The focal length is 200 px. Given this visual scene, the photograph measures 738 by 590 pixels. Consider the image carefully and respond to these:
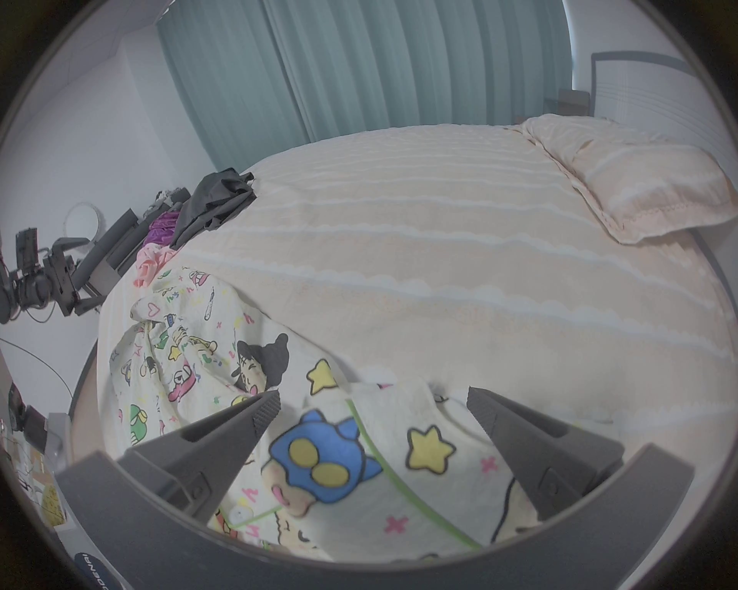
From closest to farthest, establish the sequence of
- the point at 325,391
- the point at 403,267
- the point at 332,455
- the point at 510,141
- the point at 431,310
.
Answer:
the point at 332,455 → the point at 325,391 → the point at 431,310 → the point at 403,267 → the point at 510,141

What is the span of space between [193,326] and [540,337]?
30.8 centimetres

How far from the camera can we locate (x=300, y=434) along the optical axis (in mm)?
89

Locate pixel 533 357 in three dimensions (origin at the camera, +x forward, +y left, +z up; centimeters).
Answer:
(10.3, -10.7, -4.0)

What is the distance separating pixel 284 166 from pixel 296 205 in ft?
1.755

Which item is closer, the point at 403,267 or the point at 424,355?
the point at 424,355

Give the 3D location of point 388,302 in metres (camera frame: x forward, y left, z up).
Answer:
(0.156, -0.015, -0.006)

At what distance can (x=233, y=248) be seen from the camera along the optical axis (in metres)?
0.289

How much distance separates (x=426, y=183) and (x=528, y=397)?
0.988 ft

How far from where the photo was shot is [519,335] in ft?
0.375

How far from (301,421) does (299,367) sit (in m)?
0.036

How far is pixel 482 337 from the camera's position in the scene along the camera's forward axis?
121 mm

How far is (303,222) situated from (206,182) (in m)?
0.561

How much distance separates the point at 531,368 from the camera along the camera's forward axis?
10.0 centimetres

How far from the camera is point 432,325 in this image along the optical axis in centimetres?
13.6

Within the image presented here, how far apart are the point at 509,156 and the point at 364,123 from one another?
1205mm

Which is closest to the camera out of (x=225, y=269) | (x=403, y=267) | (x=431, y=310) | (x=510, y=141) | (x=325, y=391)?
(x=325, y=391)

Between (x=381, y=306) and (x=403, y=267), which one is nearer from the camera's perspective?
(x=381, y=306)

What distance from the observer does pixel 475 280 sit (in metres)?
0.150

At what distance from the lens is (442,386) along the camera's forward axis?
109mm

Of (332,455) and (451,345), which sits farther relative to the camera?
(451,345)

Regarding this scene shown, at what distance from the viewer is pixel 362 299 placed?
0.164 metres

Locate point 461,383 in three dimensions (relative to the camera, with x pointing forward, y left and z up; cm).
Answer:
(10.7, -5.6, -5.3)
